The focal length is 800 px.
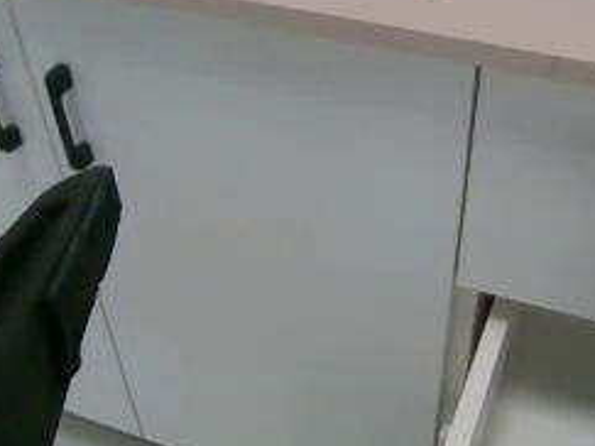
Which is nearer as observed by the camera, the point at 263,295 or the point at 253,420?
the point at 263,295

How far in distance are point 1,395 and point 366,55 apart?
0.48 metres

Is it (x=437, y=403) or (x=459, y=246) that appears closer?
(x=459, y=246)

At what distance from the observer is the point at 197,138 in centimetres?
65.7

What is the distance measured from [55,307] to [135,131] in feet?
1.94

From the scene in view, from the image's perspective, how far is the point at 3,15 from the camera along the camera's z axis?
0.66 meters

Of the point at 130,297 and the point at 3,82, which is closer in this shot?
the point at 3,82

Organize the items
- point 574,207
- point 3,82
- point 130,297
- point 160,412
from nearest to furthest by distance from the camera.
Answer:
point 574,207 < point 3,82 < point 130,297 < point 160,412

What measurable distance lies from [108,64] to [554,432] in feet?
1.68

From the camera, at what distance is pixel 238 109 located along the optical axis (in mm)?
620

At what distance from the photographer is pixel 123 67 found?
0.64 metres

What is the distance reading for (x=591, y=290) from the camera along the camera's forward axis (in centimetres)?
59.6

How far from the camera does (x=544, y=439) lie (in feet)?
2.40

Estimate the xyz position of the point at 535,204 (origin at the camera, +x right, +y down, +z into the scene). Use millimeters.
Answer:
(170, -13, 569)

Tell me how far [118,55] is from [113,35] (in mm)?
16

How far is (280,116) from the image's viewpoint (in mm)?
609

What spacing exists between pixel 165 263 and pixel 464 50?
38.7cm

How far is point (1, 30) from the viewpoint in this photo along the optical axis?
0.67 m

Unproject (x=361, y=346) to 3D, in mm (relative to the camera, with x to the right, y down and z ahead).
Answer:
(58, 115, 741)

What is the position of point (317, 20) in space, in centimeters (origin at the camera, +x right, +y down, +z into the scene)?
(1.2, -13.2, 53.0)

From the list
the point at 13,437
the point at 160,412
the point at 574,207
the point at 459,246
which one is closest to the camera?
the point at 13,437

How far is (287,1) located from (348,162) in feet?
0.43

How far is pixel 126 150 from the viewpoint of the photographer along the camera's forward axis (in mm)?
699
